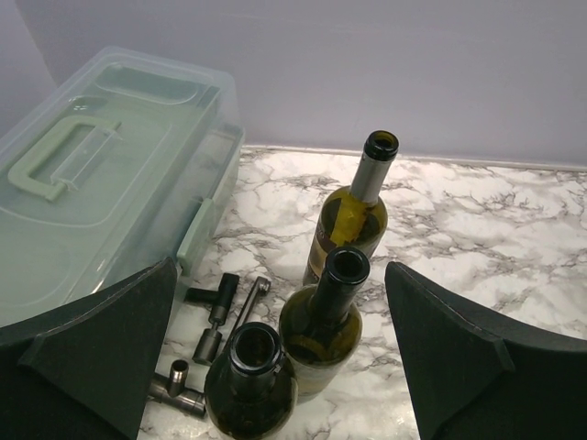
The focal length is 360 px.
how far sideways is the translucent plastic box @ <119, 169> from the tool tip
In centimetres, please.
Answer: 17.4 cm to the left
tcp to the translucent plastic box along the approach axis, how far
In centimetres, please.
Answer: 19.7 cm
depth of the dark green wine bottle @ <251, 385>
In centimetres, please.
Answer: 21.1 cm
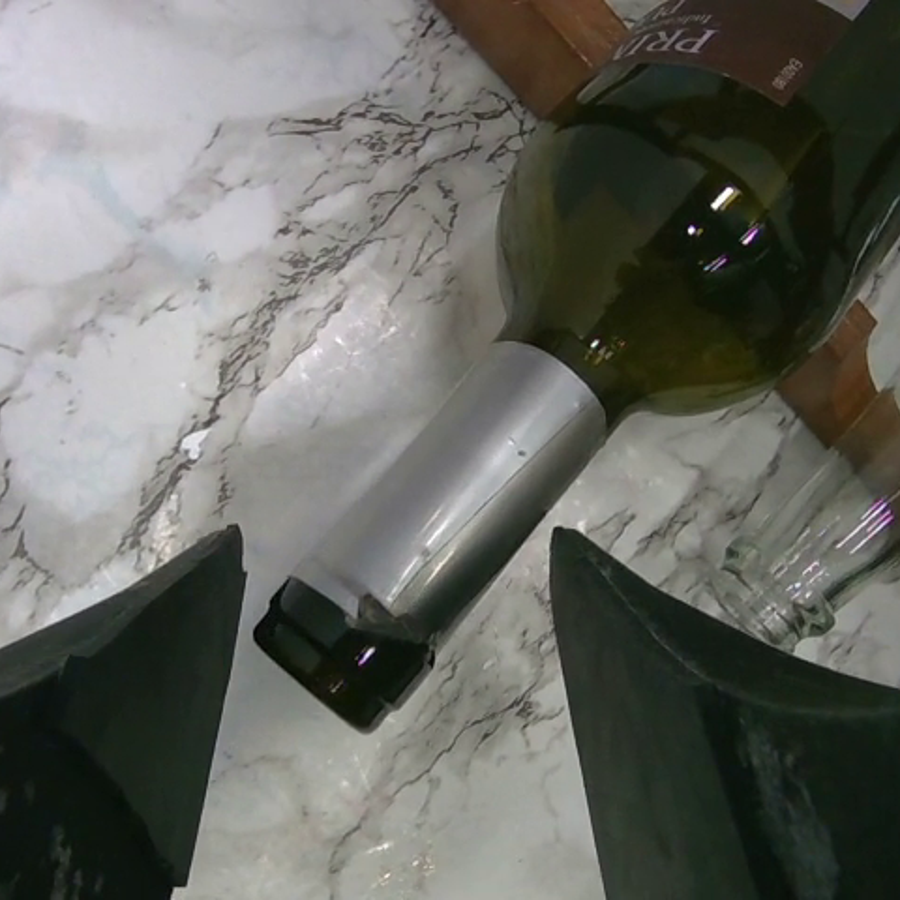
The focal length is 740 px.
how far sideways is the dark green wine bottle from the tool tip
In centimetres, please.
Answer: 5.5 cm to the right
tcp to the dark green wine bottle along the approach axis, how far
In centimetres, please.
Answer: 3.3 cm
